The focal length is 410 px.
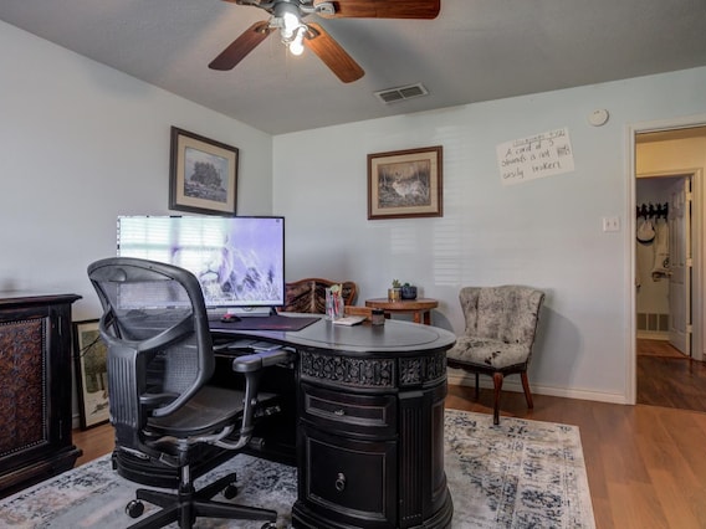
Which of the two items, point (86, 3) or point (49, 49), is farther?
point (49, 49)

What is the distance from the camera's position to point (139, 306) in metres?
1.49

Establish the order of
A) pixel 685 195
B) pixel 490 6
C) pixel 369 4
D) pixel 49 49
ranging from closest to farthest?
pixel 369 4, pixel 490 6, pixel 49 49, pixel 685 195

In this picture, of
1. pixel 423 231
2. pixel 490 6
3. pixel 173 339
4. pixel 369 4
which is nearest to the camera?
pixel 173 339

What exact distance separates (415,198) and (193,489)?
2.90 metres

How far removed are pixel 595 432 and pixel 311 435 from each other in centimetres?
199

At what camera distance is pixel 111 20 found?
233 cm

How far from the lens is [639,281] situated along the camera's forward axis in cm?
586

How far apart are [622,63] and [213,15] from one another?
268 cm

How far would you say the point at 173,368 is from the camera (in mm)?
1479

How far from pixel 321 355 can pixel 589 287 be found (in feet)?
8.43

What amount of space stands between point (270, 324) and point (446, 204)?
7.34 feet

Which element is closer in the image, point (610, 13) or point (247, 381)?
point (247, 381)

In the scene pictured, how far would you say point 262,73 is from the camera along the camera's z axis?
3000mm

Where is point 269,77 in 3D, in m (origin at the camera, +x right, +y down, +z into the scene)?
(-0.62, -1.39, 3.06)

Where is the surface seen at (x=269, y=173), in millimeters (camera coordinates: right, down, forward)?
(-904, -984, 4439)

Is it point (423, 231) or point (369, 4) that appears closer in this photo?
point (369, 4)

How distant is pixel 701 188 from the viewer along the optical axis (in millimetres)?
4392

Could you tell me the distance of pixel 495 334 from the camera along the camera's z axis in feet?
10.5

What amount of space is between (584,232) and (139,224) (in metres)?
3.13

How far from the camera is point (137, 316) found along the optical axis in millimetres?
1508

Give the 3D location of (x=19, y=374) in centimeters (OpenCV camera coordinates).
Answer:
(-161, 53, 200)

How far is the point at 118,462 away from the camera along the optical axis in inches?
83.3
